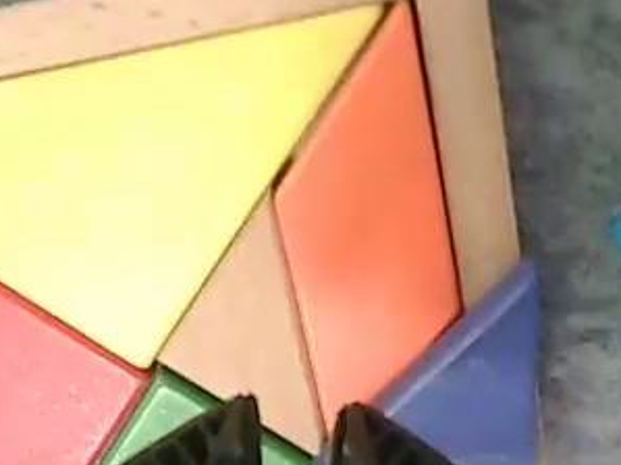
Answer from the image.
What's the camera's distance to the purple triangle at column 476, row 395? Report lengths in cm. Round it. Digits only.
15
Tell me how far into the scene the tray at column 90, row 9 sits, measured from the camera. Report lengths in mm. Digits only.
145
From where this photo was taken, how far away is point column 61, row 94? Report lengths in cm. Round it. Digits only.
15
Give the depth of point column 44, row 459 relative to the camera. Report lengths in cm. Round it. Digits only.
17
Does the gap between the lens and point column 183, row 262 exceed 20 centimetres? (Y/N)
N
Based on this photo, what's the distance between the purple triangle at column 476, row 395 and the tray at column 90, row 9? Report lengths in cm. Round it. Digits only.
9
